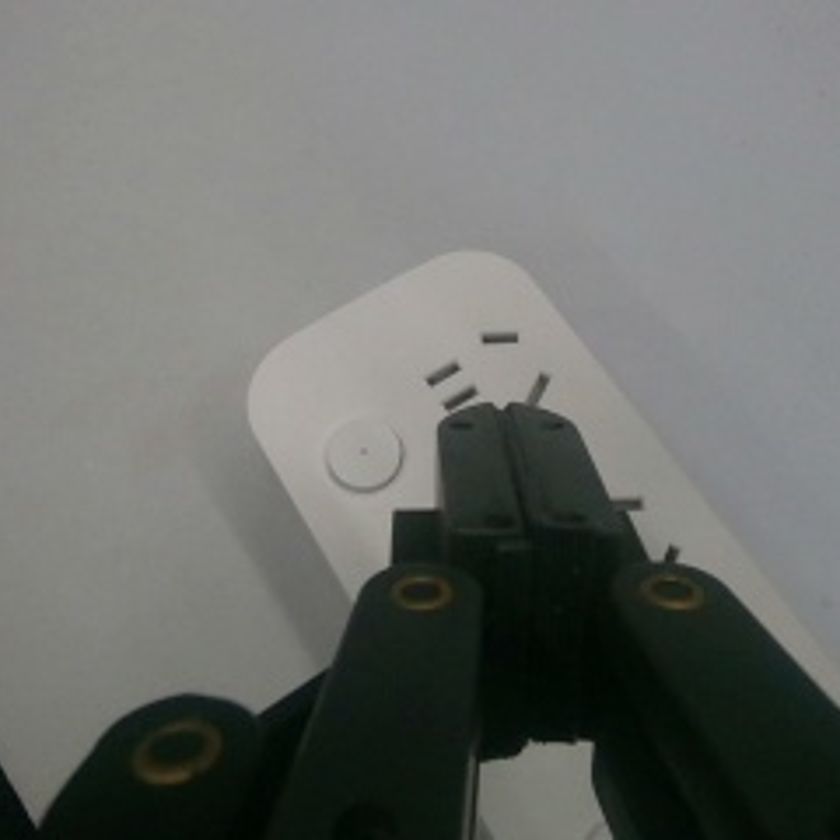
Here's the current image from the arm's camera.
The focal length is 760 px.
From the lens, the round button at pixel column 365, row 449 is about 14.8 centimetres away.
From the viewpoint of this photo, the white power strip is 15.6 centimetres away.
A gripper closing on the round button at pixel column 365, row 449 needs an opening of about 1.4 centimetres.
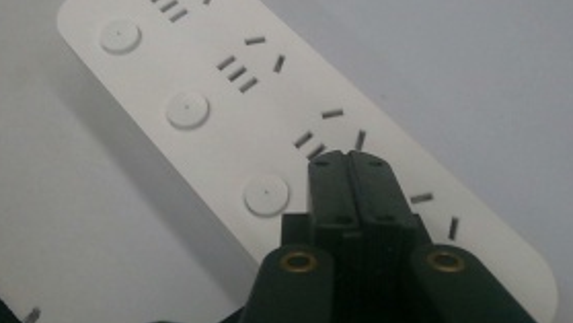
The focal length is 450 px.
From the lens, the white power strip is about 15.9 centimetres away.
From the viewpoint of this photo, the round button at pixel column 265, row 190 is 14.5 centimetres away.
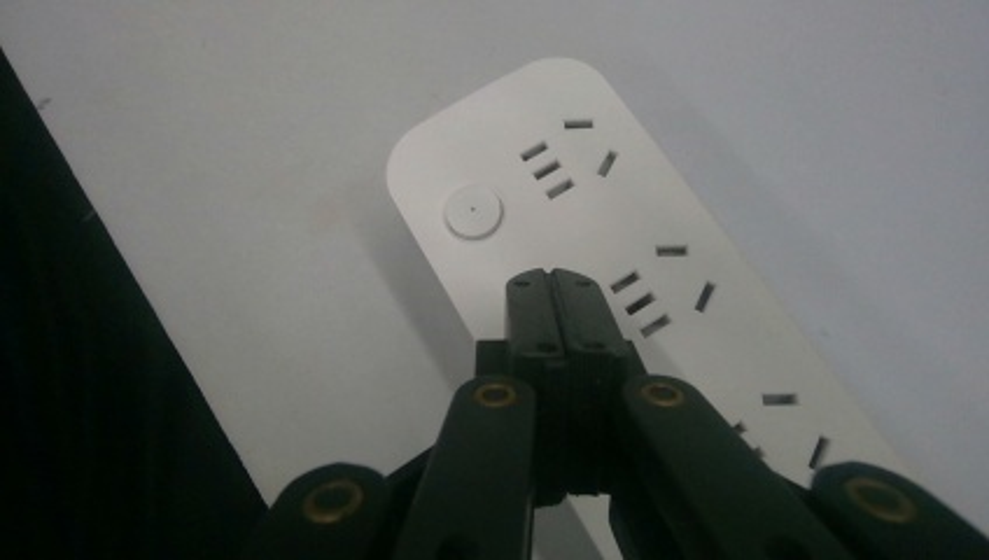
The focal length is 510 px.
From the lens, the round button is about 13.0 centimetres away.
From the viewpoint of this photo, the power strip is 13.2 centimetres away.
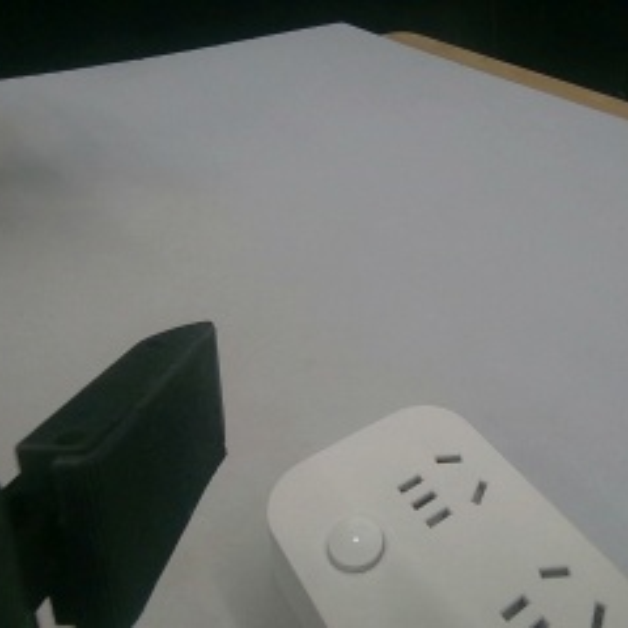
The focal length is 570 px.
From the lens, the white power strip is about 14.8 centimetres away.
From the viewpoint of this photo, the round button is 14.6 centimetres away.
